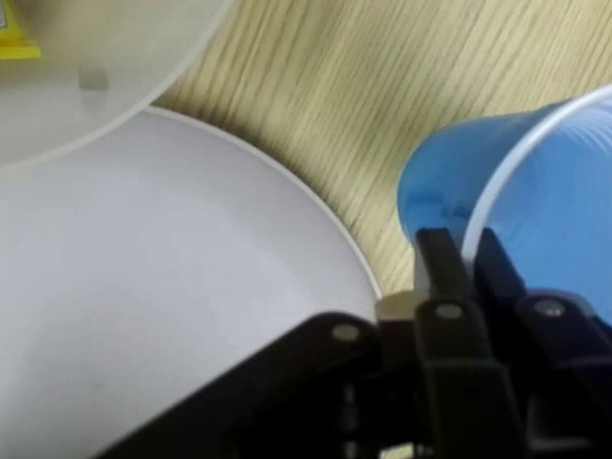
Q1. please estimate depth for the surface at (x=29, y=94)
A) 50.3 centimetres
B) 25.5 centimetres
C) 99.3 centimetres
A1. B) 25.5 centimetres

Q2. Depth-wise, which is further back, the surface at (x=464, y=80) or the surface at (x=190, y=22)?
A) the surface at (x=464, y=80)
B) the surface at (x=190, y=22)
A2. A) the surface at (x=464, y=80)

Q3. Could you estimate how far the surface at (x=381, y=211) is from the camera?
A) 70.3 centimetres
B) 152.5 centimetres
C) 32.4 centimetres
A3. C) 32.4 centimetres

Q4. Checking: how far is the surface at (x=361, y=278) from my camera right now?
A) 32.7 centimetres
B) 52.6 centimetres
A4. A) 32.7 centimetres

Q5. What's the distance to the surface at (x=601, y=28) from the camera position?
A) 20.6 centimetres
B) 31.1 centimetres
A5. B) 31.1 centimetres

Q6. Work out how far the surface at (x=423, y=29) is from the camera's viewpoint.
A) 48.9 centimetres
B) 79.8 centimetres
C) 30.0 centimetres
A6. C) 30.0 centimetres

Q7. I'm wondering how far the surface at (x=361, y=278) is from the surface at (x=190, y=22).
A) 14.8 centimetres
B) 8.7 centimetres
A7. A) 14.8 centimetres

